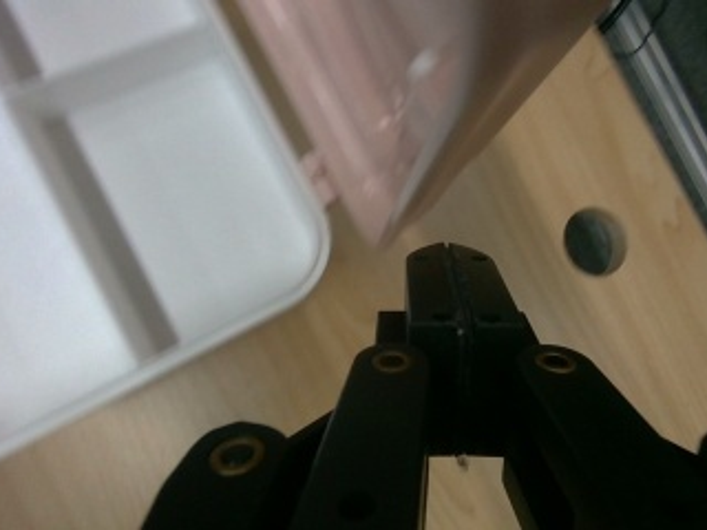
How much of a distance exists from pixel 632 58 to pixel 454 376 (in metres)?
1.249

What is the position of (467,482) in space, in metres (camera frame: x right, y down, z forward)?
(0.072, 0.137, 0.295)

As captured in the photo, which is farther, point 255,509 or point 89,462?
point 89,462

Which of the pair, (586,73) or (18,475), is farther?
(586,73)

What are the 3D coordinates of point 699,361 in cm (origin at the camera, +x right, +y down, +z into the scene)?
(24.6, 6.9, 31.9)

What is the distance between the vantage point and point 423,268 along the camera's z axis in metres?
0.110

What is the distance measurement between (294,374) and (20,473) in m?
0.153

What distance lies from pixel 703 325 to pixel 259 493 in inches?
14.82

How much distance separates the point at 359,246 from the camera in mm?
308

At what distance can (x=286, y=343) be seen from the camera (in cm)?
29.6

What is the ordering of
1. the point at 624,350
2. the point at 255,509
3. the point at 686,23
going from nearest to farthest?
the point at 255,509, the point at 624,350, the point at 686,23

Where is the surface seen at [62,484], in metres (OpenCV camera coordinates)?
(-0.158, 0.120, 0.277)

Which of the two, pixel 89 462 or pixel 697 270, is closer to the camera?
pixel 89 462

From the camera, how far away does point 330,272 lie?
0.998ft

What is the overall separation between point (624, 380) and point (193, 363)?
0.280 metres

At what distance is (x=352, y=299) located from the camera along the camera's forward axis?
0.303 metres

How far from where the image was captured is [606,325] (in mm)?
316

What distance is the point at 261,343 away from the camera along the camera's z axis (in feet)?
0.967

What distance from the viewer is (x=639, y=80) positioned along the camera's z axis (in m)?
1.038

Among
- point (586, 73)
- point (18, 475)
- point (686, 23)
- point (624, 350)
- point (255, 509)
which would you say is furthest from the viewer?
point (686, 23)

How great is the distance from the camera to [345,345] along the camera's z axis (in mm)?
299

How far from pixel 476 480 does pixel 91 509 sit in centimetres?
22.1

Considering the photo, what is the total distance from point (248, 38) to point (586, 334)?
294mm
